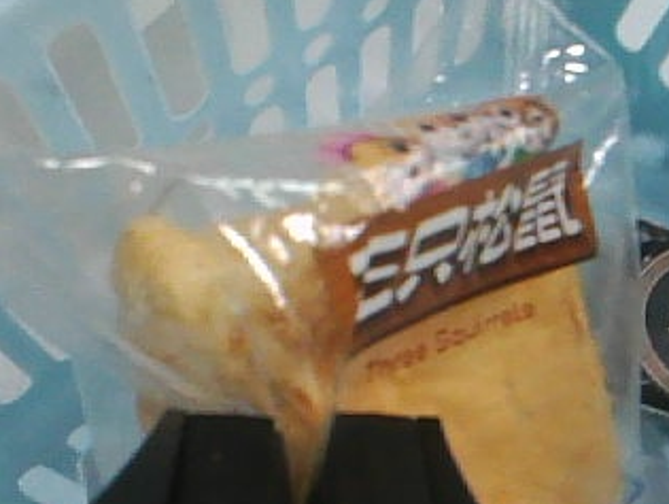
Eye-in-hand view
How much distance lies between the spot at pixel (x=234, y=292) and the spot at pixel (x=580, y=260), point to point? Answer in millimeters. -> 59 millimeters
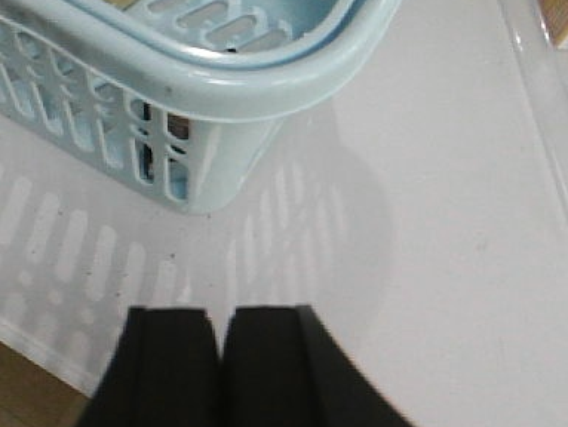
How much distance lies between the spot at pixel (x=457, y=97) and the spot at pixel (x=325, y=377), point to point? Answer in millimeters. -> 413 millimeters
